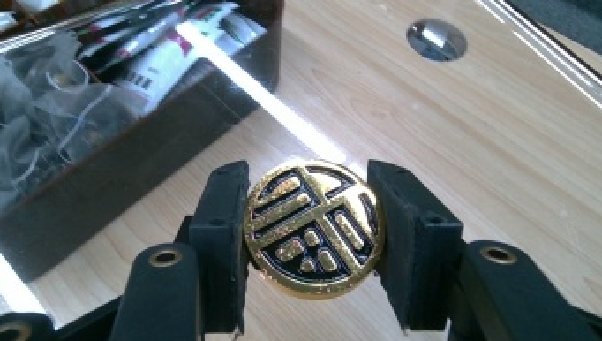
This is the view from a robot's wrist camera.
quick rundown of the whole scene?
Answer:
A black two-jaw gripper is holding a round gold piece with a dark inlaid pattern above a light wood-grain tabletop. A dark box of clutter, including pens, a white tube and sheer grey pouches, sits at the upper left. There's a round metallic disc on the table toward the upper right.
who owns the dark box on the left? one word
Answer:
Unknown
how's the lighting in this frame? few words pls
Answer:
Bright, with glare streaks on the table
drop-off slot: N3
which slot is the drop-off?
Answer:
The drop-off slot is N3.
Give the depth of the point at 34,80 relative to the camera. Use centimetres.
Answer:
That's 20 centimeters.
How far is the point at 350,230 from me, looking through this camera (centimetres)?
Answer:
9 centimeters from the camera.
